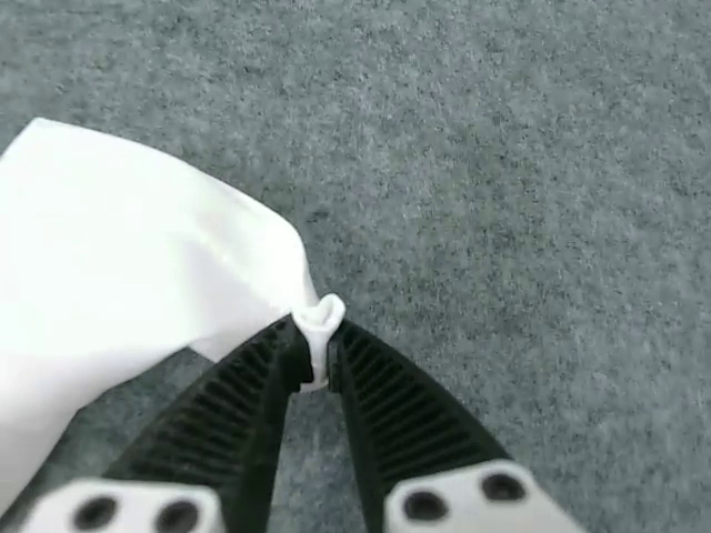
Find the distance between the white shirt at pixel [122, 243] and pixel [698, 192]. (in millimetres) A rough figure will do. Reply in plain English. Around 241 millimeters.
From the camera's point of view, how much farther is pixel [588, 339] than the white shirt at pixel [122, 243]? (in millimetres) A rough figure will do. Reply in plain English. It's 51 millimeters farther away.
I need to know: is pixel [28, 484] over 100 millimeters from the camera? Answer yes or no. Yes
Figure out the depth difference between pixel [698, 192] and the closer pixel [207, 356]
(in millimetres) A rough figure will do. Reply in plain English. Around 83 millimeters, I think.
